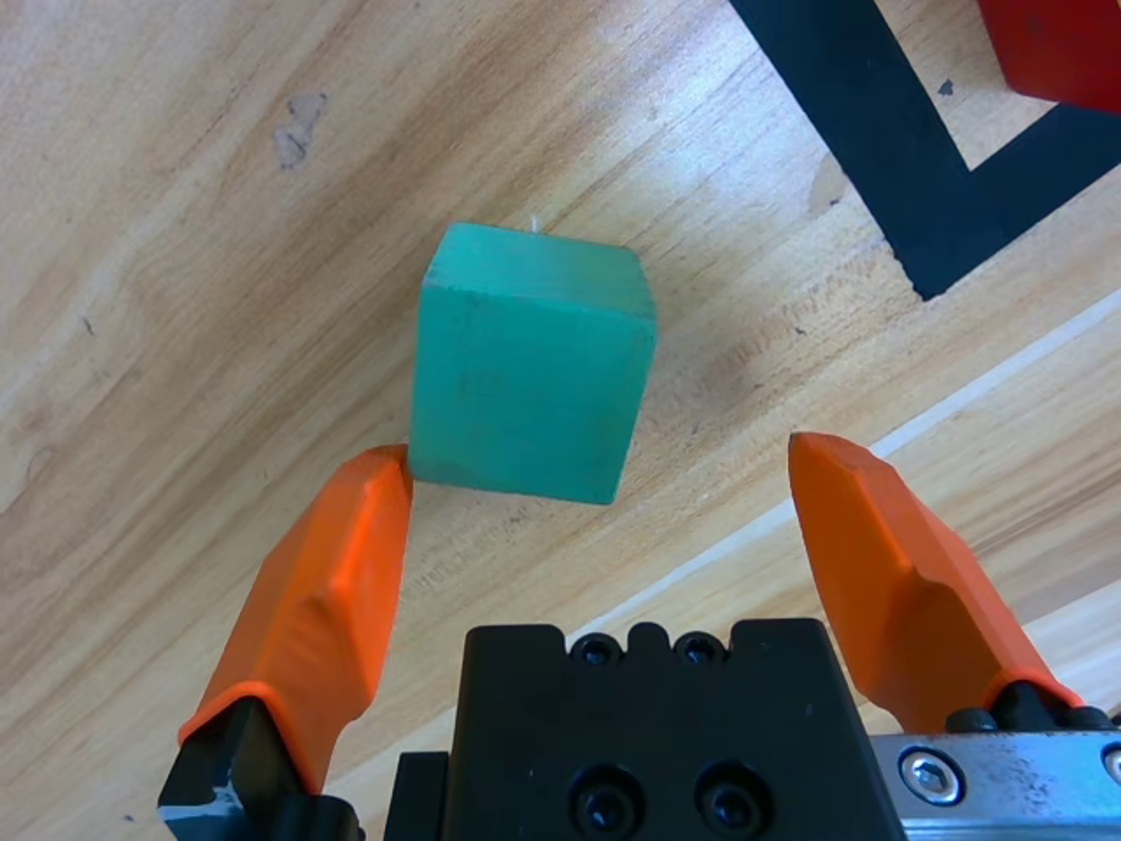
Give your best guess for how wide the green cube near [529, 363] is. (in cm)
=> 4.0 cm
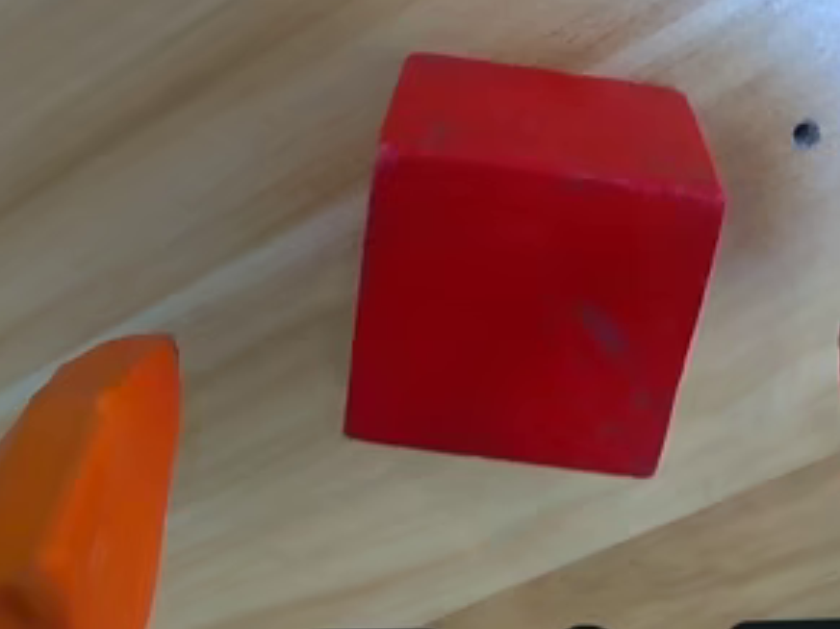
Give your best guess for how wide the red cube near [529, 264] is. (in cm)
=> 3.9 cm
